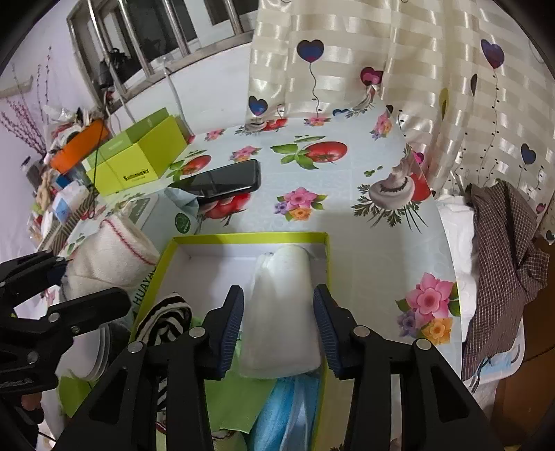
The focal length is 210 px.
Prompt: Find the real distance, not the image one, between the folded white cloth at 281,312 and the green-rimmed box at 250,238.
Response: 7.5 cm

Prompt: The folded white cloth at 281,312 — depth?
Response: 12.6 cm

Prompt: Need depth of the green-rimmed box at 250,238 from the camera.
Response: 18.0 cm

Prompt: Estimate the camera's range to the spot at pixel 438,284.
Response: 12.0 cm

